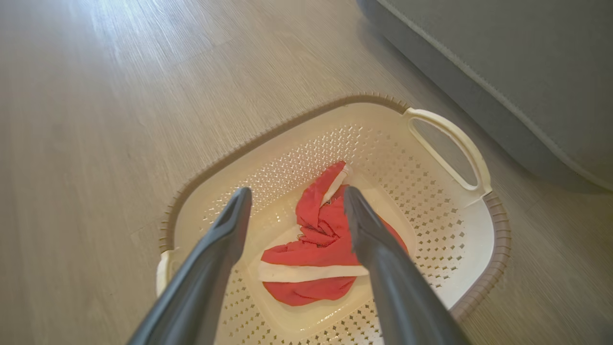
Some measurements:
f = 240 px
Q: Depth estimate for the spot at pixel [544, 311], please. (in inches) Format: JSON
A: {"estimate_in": 12.0}
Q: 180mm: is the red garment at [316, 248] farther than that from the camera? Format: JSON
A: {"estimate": true}
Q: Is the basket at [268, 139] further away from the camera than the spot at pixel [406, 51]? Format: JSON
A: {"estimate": false}
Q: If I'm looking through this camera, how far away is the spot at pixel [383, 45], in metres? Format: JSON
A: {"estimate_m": 0.510}
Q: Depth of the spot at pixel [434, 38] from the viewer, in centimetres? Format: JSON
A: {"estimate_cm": 33.9}
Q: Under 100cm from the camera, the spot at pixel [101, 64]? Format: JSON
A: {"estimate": true}
